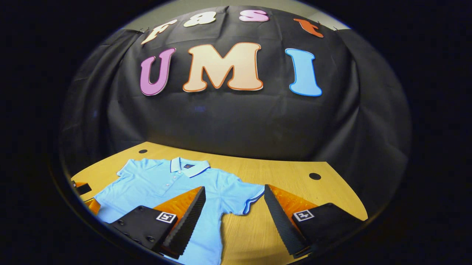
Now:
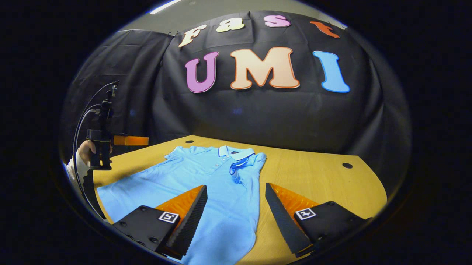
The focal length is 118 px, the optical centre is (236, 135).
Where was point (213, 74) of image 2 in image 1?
[165, 74]
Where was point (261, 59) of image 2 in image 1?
[222, 56]
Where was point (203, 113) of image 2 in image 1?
[155, 118]
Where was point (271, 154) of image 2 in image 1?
[229, 165]
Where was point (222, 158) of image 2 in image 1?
[174, 174]
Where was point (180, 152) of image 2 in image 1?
[132, 167]
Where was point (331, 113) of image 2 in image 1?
[298, 119]
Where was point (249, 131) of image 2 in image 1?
[204, 139]
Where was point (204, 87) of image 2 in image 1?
[156, 89]
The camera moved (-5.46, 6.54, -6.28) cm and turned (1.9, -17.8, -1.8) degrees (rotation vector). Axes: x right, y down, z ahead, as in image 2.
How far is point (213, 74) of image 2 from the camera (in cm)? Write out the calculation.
Same point in image 1: (165, 74)
Lens distortion: too large to triangulate
Depth ≈ 61.7 cm
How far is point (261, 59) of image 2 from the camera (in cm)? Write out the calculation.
Same point in image 1: (222, 56)
Lens distortion: too large to triangulate
Depth ≈ 50.2 cm
